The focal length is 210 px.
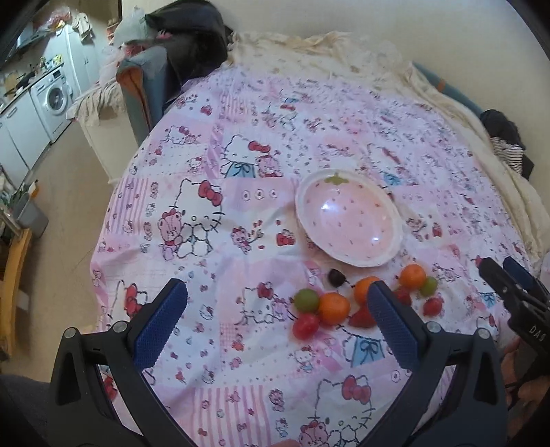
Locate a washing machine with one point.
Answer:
(51, 98)

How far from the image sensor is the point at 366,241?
0.333 meters

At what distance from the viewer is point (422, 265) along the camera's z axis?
294mm

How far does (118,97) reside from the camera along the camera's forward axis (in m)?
0.456

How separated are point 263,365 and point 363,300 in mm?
151

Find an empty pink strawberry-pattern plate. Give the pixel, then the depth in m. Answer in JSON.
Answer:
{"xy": [349, 220], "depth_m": 0.352}

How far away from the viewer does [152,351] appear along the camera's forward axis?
2.49 inches

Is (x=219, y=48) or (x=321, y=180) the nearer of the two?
(x=321, y=180)

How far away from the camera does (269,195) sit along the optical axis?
341 mm

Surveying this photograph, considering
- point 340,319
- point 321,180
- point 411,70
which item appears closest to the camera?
point 340,319

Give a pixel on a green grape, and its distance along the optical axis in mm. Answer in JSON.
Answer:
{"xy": [307, 300], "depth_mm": 244}

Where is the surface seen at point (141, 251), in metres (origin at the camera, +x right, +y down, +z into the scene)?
(-0.188, 0.043, 0.249)

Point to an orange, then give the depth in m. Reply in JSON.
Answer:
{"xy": [334, 308], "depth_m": 0.234}

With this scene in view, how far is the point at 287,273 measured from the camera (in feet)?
0.898

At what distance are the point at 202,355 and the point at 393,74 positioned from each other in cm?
154.6

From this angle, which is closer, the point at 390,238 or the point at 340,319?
the point at 340,319

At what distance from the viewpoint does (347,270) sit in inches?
11.60

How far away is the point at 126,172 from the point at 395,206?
19.30 inches

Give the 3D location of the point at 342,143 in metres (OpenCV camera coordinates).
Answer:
(0.156, -0.183, 0.460)

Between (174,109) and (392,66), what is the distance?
4.519 ft

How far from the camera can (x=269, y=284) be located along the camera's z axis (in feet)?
0.852

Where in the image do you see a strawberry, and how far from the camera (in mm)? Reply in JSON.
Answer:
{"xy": [361, 317], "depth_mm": 232}
